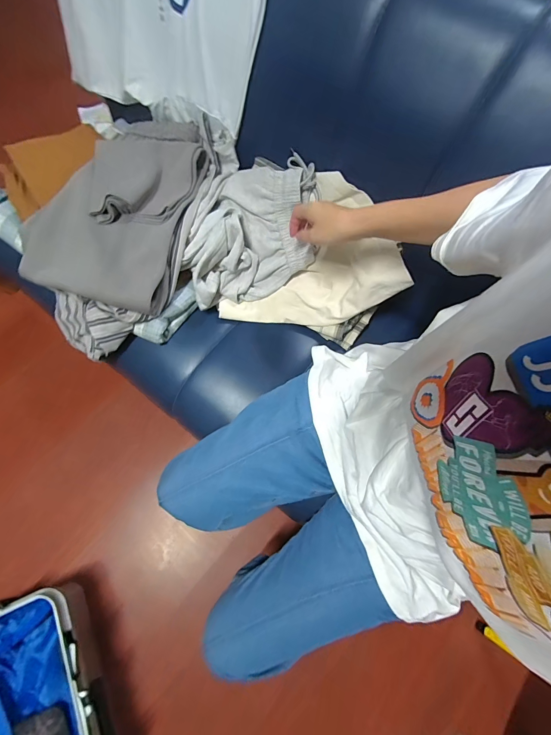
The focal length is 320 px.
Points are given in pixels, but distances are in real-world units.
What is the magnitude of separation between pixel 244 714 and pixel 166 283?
3.927 ft

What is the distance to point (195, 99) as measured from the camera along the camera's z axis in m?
0.649

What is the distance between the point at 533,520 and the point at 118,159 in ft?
2.891

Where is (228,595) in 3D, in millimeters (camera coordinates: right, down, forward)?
(-80, 382, 524)

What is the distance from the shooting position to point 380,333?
2.395 feet

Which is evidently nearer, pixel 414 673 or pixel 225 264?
pixel 225 264

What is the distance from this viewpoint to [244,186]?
0.627 m

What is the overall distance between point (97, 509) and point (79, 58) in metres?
1.168

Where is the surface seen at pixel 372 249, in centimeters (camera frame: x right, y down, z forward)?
(16.7, -20.7, 56.0)

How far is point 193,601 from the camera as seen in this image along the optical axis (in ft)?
2.821

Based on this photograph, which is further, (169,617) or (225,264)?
(169,617)

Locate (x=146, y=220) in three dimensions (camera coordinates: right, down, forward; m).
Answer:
(-0.260, -0.294, 0.625)

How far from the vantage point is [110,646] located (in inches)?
30.36

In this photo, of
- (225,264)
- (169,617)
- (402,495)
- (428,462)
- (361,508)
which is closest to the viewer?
(428,462)

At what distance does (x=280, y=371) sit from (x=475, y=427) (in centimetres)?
45.1

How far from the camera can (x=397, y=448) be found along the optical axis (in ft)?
1.263

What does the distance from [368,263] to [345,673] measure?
114.5cm

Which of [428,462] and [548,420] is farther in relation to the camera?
[428,462]

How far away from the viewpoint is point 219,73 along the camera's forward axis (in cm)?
58.7

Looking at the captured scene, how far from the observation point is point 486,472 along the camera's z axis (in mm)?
231

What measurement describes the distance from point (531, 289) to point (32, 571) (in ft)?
4.060

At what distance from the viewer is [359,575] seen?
45.0 cm

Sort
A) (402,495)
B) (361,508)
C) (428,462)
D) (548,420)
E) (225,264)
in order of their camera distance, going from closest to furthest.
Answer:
(548,420)
(428,462)
(402,495)
(361,508)
(225,264)
